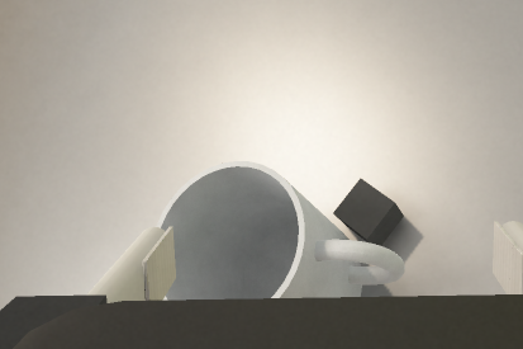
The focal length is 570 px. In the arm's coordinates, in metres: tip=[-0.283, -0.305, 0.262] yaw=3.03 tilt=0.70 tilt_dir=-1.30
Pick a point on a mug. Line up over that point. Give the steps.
Mug: pixel (260, 239)
Spot straight below the gripper: (435, 331)
Gap right in the image ≈ -0.110 m
Gap up in the image ≈ 0.062 m
Image right, in the arm's axes = (cos(yaw), sin(yaw)) = (cos(3.03), sin(3.03)) = (-0.994, 0.111)
Image up, in the arm's axes = (-sin(yaw), cos(yaw)) = (-0.111, -0.994)
Move = gap right * image right + gap up * image up = -0.110 * (-0.994, 0.111) + 0.062 * (-0.111, -0.994) = (0.102, -0.074) m
New position = tip + move = (-0.283, -0.305) + (0.102, -0.074) = (-0.181, -0.379) m
Distance to move = sqrt(0.102^2 + (-0.074)^2) = 0.126 m
Lined up already (within 0.02 m)? 0.126 >= 0.02, so no
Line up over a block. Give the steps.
Block: pixel (369, 213)
Spot straight below the gripper: (435, 331)
Gap right in the image ≈ -0.030 m
Gap up in the image ≈ 0.065 m
Image right, in the arm's axes = (cos(yaw), sin(yaw)) = (cos(3.03), sin(3.03)) = (-0.994, 0.111)
Image up, in the arm's axes = (-sin(yaw), cos(yaw)) = (-0.111, -0.994)
Move = gap right * image right + gap up * image up = -0.030 * (-0.994, 0.111) + 0.065 * (-0.111, -0.994) = (0.023, -0.068) m
New position = tip + move = (-0.283, -0.305) + (0.023, -0.068) = (-0.260, -0.373) m
Distance to move = sqrt(0.023^2 + (-0.068)^2) = 0.072 m
Lined up already (within 0.02 m)? 0.072 >= 0.02, so no
